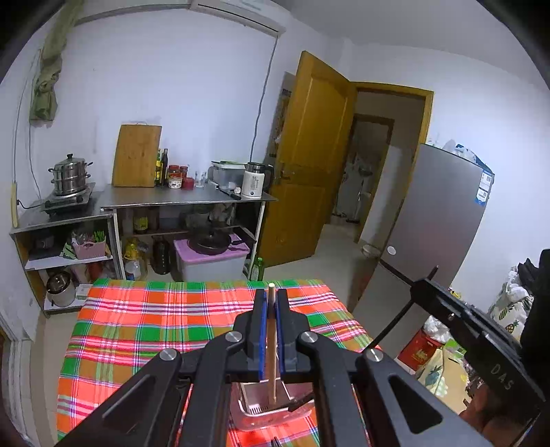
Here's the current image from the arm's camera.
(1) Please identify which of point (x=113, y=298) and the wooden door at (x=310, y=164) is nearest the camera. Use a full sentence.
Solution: Between point (x=113, y=298) and the wooden door at (x=310, y=164), the lens is nearest to point (x=113, y=298).
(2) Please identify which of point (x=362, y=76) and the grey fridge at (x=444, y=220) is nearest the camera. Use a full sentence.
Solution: Between point (x=362, y=76) and the grey fridge at (x=444, y=220), the lens is nearest to the grey fridge at (x=444, y=220).
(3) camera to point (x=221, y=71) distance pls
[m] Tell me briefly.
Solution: The distance from the camera to point (x=221, y=71) is 1.209 metres.
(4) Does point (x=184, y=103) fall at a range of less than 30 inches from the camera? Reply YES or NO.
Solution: NO
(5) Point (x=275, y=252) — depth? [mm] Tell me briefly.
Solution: Point (x=275, y=252) lies at roughly 1970 millimetres from the camera.
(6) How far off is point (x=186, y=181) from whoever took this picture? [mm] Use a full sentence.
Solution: Relative to the camera, point (x=186, y=181) sits at a depth of 1392 millimetres.
